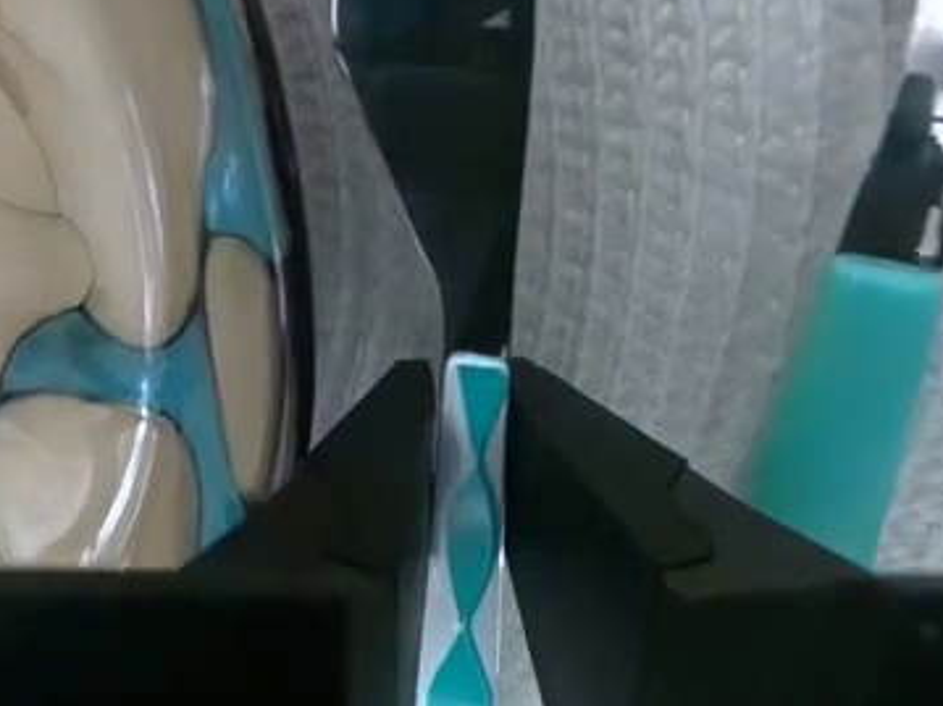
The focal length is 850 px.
Prompt: To keep away from the teal-handled spoon near x=873, y=360, should the gripper head left or head right?
Response: left

Prompt: In the picture, would the teal-handled spoon near x=873, y=360 be moved right or left to get to the thin teal-patterned handle near x=471, y=531?
Response: left

Prompt: Should the gripper move up or down in the image if it needs to get closer to the teal-handled spoon near x=873, y=360?
Response: up

Prompt: Direction in the image for moving the teal-handled spoon near x=873, y=360 to the thin teal-patterned handle near x=471, y=531? Answer up or down.
Response: down

